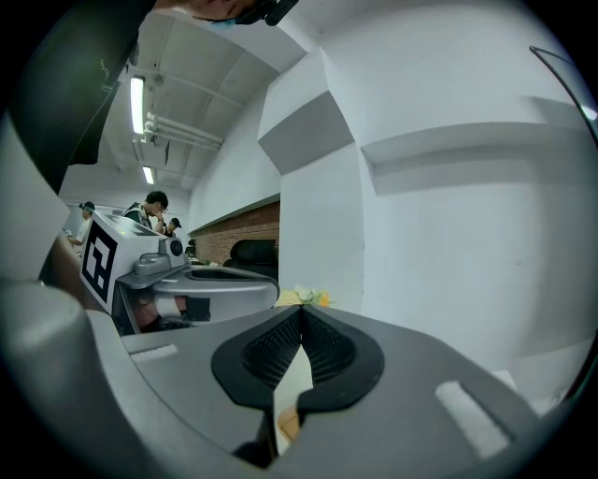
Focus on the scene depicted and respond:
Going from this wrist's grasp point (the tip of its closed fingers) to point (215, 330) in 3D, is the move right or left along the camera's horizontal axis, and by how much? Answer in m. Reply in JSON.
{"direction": "left", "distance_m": 0.037}

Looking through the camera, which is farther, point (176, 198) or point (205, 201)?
point (176, 198)

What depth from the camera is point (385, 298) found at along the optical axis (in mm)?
500

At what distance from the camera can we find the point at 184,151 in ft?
8.234

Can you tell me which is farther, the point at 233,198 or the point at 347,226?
the point at 233,198

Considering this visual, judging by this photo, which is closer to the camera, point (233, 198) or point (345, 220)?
point (345, 220)

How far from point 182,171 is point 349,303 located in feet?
16.888

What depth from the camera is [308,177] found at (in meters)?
0.586

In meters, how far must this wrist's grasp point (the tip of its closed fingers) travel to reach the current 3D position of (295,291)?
0.267

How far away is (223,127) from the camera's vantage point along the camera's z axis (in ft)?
6.889

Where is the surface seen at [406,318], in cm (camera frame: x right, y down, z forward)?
(42.5, 33.1, 43.2)

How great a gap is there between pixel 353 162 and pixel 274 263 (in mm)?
713

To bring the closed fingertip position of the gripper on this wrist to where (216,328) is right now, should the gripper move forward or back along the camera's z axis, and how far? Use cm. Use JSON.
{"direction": "back", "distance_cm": 4.6}

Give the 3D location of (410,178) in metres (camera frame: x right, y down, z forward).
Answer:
(0.446, -0.231, 0.459)

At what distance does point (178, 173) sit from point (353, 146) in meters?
5.054

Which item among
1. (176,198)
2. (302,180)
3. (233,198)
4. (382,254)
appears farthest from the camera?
(176,198)

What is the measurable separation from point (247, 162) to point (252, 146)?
0.165 metres

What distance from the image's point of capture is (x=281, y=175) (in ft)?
2.368

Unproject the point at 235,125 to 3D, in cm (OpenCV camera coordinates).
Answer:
(-98.8, -168.8, 173.6)

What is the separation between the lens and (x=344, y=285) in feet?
1.448

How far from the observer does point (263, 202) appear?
3.346ft

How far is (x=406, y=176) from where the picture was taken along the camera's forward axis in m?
0.469

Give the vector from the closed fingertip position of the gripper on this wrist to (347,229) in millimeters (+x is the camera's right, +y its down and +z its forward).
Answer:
(163, -72, 347)

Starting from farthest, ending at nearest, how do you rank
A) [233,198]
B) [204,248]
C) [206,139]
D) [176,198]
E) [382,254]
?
[176,198], [204,248], [206,139], [233,198], [382,254]

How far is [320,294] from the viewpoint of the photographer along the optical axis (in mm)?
382

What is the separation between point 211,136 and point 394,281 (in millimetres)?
3150

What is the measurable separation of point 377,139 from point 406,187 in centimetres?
22.4
